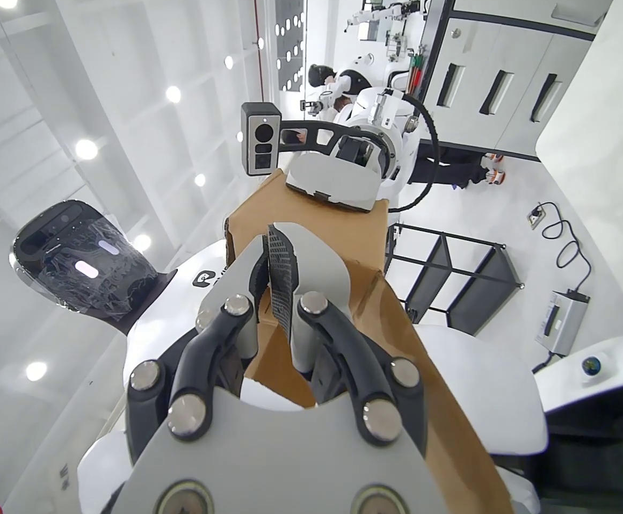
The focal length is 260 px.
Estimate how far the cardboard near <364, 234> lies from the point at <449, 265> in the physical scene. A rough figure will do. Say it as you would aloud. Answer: One hundred seventy-four centimetres.
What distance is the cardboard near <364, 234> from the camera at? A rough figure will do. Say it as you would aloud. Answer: Fourteen centimetres.
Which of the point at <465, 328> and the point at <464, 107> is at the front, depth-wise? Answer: The point at <464, 107>.
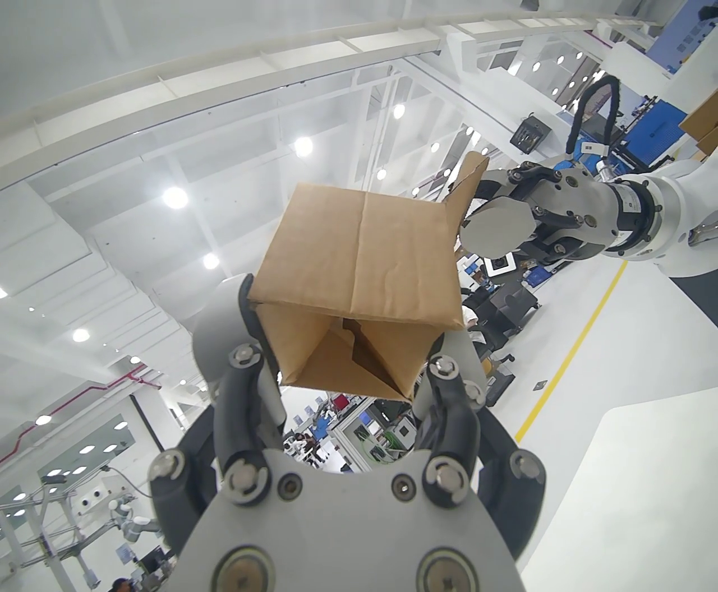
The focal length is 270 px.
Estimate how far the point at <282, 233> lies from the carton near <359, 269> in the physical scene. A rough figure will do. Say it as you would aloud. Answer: Four centimetres.
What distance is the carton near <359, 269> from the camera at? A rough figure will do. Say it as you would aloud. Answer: Eleven centimetres.
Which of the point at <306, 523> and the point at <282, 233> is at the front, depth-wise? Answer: The point at <306, 523>.
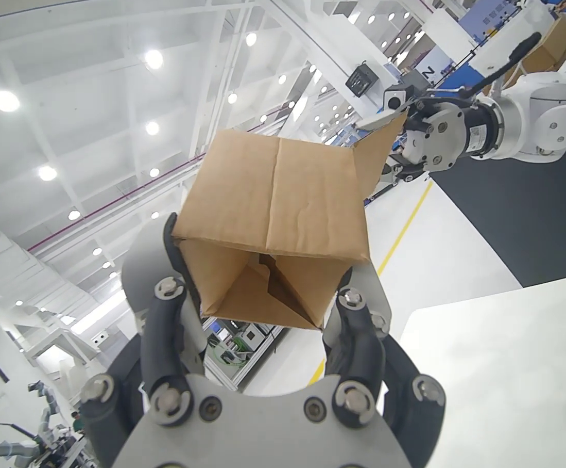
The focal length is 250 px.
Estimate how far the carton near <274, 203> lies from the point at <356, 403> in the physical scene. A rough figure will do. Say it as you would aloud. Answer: Eight centimetres.
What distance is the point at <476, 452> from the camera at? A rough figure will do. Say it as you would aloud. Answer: Thirty-one centimetres.
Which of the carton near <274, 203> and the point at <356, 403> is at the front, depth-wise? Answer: The point at <356, 403>.
